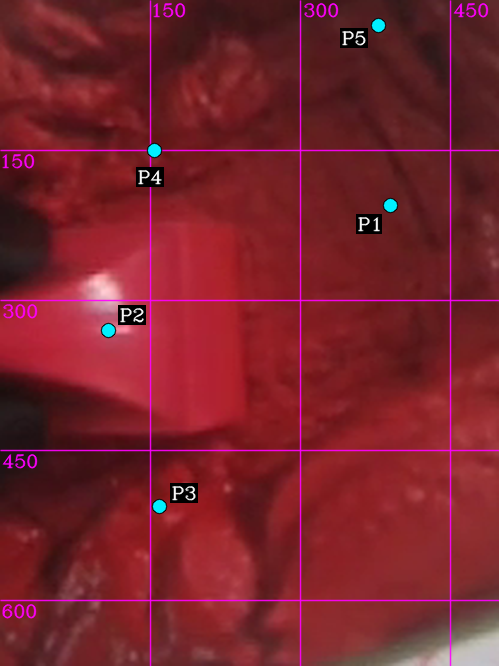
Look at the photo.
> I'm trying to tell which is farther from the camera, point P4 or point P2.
Point P4.
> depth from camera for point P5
11.9 centimetres.
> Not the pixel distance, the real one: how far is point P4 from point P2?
2.8 centimetres.
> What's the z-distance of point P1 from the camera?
12.0 centimetres.
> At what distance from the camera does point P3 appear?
12.7 centimetres.
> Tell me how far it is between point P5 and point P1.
1.8 centimetres.
